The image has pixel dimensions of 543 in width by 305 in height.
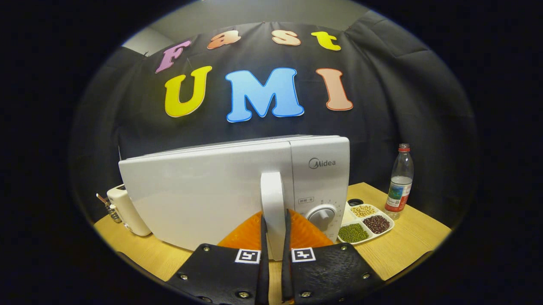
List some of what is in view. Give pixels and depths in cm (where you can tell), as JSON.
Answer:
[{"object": "red cap", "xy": [404, 149]}, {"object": "white box-shaped microwave oven", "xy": [203, 190], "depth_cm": 13.1}, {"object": "light wooden table", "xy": [408, 246]}, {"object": "round white dial knob", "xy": [321, 215], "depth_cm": 13.3}, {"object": "small cream-coloured appliance", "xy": [126, 210]}]

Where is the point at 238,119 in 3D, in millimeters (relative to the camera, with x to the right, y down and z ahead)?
(-145, -164, 589)

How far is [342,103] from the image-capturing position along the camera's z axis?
23.75 inches

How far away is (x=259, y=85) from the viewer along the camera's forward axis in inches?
23.09

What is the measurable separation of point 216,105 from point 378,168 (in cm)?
89.3

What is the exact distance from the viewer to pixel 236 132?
1.940 ft

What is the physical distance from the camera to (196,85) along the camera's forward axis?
1.884 ft

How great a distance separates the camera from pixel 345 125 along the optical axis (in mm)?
603

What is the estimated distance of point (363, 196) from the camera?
364 mm

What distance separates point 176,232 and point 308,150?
236 millimetres

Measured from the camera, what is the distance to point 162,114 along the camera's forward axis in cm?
56.9

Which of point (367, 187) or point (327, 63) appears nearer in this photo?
point (367, 187)

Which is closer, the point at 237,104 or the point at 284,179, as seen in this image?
the point at 284,179

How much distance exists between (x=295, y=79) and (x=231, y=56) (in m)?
0.400

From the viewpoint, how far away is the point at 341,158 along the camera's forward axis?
0.435 ft

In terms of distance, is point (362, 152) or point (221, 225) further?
point (362, 152)

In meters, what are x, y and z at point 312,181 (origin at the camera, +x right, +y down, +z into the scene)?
(0.041, 0.032, 0.132)

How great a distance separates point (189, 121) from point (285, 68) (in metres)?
0.564
